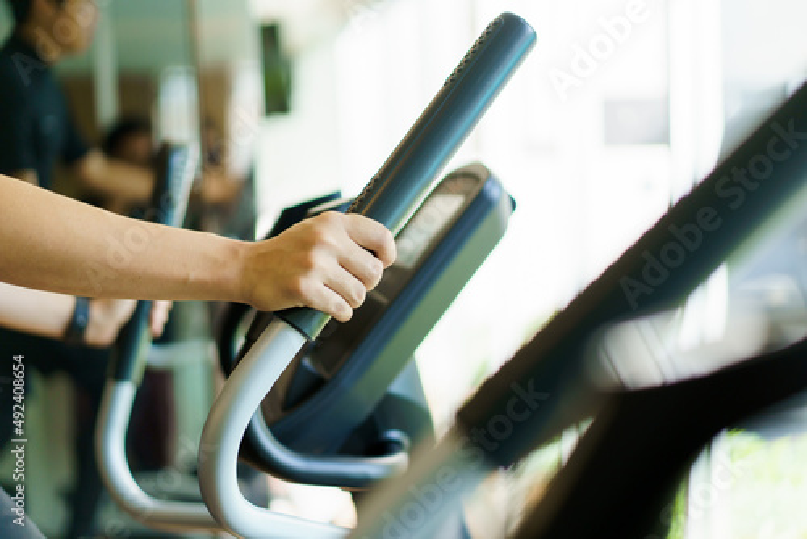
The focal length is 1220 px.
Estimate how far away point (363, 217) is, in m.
0.852
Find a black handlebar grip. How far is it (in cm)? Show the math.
Pixel: (436, 136)
Edge pixels: (294, 326), (520, 20)
Size in pixels = sqrt((520 - 294)^2 + (326 - 20)^2) = 380 px
True size: about 27.0 cm
Distance = focal length * true size / size in pixels = 1220 * 27.0 / 380 = 86.7 cm
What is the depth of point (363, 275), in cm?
84.6
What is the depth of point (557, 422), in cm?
74.7
